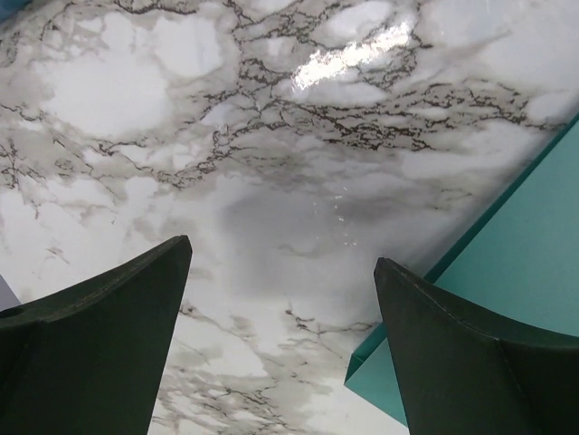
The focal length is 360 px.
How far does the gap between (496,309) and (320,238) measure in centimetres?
7.3

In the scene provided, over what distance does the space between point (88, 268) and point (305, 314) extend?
0.152 m

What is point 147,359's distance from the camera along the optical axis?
113 mm

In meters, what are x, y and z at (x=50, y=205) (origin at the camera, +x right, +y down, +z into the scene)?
(-0.150, -0.010, 0.218)

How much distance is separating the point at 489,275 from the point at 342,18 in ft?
0.340

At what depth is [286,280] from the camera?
175mm

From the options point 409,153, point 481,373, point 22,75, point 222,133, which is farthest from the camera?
point 22,75

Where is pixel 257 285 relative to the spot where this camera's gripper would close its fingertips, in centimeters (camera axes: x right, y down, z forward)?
(-1.2, 1.4, 3.4)

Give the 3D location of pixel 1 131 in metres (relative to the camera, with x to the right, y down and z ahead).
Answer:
(-0.170, -0.052, 0.205)

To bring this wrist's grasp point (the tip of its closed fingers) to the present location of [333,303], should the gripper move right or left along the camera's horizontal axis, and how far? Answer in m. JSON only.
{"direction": "right", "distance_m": 0.026}

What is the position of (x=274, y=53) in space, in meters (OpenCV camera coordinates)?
(-0.006, -0.062, 0.130)

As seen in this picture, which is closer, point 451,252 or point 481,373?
point 481,373

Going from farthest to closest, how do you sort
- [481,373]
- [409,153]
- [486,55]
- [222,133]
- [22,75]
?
[22,75] > [222,133] > [409,153] > [486,55] > [481,373]

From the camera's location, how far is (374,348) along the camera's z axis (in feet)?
0.550

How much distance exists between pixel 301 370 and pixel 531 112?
0.537 ft

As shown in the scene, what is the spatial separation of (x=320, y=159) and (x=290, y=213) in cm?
2.9

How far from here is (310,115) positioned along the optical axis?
5.33 inches

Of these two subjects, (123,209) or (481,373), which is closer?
(481,373)

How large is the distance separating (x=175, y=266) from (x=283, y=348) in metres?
0.087

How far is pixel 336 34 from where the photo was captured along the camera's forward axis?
12.0 cm

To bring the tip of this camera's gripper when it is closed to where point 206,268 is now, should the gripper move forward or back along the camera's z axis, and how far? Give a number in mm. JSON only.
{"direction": "forward", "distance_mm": 43}

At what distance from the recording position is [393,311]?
0.402 feet

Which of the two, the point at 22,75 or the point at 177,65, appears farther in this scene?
the point at 22,75

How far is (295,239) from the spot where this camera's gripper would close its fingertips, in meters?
0.019

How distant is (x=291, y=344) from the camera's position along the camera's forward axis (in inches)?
7.62

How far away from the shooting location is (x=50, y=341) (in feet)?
0.225

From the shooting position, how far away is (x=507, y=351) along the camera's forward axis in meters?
0.058
